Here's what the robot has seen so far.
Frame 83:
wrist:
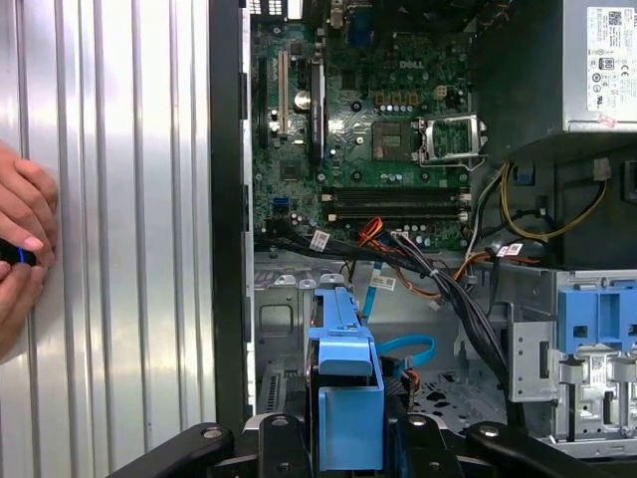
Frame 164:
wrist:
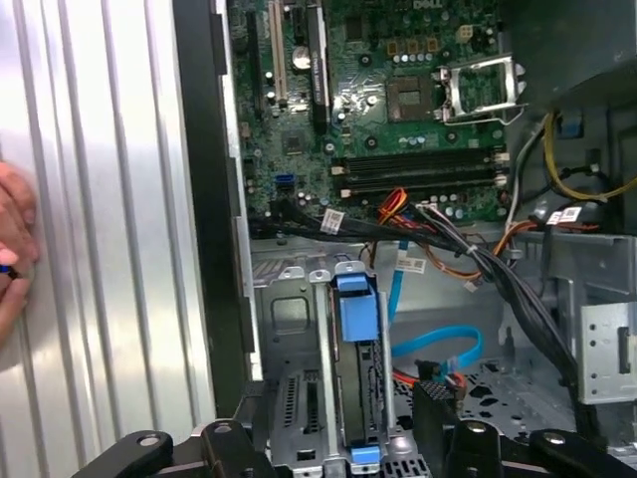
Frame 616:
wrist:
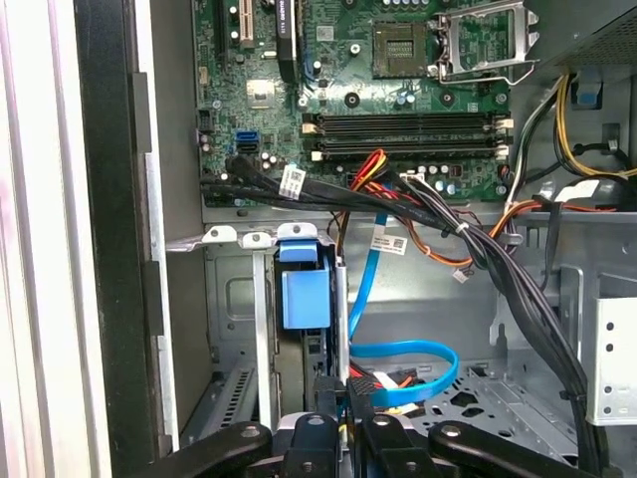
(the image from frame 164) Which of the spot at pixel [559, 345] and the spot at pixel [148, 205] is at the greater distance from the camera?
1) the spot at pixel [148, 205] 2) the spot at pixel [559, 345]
1
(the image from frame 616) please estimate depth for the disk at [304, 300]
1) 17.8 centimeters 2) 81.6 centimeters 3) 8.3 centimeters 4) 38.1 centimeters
1
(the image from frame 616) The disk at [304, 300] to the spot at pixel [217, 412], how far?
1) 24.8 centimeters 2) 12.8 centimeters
2
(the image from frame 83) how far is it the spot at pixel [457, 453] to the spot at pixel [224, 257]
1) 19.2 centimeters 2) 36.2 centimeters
1
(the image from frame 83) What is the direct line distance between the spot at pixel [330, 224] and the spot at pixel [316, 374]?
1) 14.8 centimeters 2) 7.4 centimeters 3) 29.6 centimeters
3
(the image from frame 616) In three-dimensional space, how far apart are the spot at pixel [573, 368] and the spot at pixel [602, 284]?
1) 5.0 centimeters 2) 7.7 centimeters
1
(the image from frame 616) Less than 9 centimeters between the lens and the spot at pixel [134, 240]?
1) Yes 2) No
2
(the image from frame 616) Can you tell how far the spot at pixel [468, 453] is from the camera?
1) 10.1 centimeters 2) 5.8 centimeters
1
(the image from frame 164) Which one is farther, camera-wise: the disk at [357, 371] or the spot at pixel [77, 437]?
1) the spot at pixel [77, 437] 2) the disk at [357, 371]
1
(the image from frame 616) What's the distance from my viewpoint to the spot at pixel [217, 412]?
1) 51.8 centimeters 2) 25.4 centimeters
2
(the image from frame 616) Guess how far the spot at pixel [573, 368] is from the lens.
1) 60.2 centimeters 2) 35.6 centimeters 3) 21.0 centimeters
3
